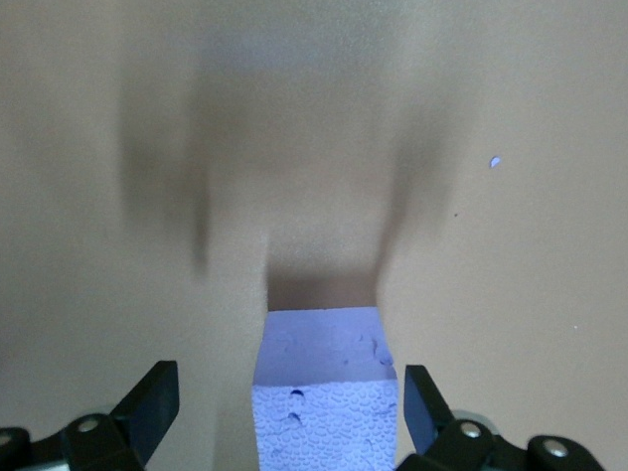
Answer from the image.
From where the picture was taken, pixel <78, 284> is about 0.198 metres away.
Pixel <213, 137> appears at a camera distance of 0.176 metres.
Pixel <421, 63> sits 0.167 metres from the camera.
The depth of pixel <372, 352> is 0.159 metres.
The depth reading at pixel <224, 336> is 0.209 metres.
